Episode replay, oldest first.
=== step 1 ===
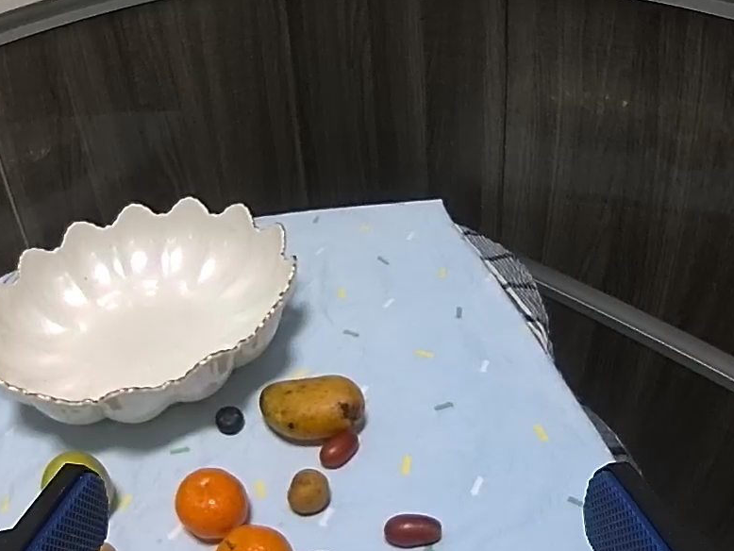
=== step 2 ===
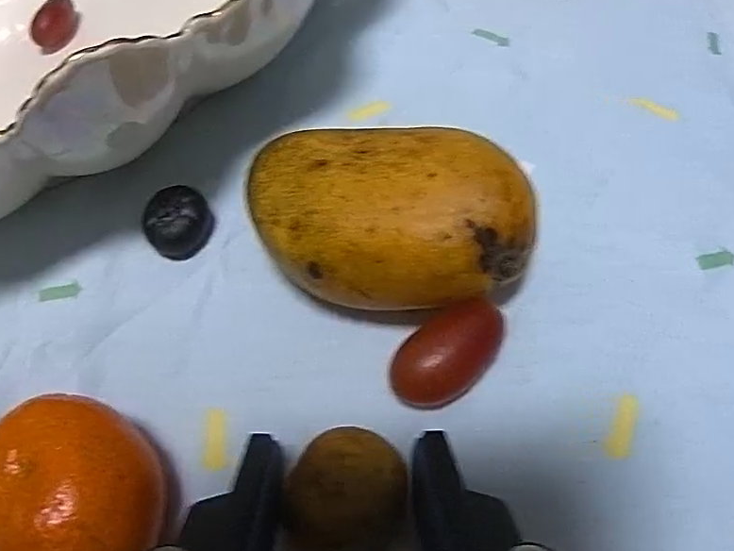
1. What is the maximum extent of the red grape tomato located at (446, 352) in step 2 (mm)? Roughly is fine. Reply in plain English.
Judging from the image, the red grape tomato located at (446, 352) in step 2 is about 30 mm long.
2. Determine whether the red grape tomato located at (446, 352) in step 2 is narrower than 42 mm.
Yes.
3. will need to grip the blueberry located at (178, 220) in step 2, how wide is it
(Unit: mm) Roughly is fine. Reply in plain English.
To fit around the blueberry located at (178, 220) in step 2, the fingers should spread 20 mm.
